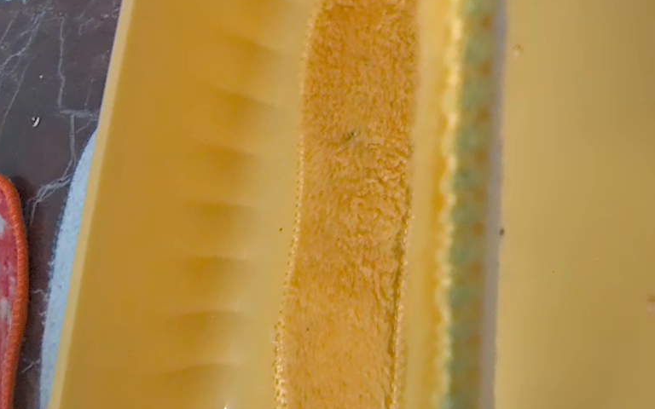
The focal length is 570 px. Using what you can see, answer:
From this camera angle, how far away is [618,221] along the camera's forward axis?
0.17 metres

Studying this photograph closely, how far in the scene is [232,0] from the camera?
9.52 inches

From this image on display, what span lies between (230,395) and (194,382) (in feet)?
0.06

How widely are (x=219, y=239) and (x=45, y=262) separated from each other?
166mm

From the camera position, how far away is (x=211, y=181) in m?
0.25

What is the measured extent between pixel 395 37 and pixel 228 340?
0.14 metres

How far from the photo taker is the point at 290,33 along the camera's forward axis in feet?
0.84

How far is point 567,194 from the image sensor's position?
182 mm

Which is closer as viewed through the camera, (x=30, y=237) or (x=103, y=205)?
(x=103, y=205)

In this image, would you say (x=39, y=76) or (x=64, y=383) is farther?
(x=39, y=76)

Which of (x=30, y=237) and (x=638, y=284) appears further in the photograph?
(x=30, y=237)

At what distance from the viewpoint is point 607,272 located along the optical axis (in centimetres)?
17.3

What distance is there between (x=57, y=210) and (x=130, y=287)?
16.1 centimetres

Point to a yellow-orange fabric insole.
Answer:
[467,105]

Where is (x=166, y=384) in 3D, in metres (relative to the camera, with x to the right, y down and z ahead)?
(-0.063, 0.068, 0.257)

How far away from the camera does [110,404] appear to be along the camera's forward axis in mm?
242

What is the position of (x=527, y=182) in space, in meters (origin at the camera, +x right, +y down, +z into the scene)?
(0.070, -0.007, 0.191)

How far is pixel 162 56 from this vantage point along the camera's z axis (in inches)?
8.99
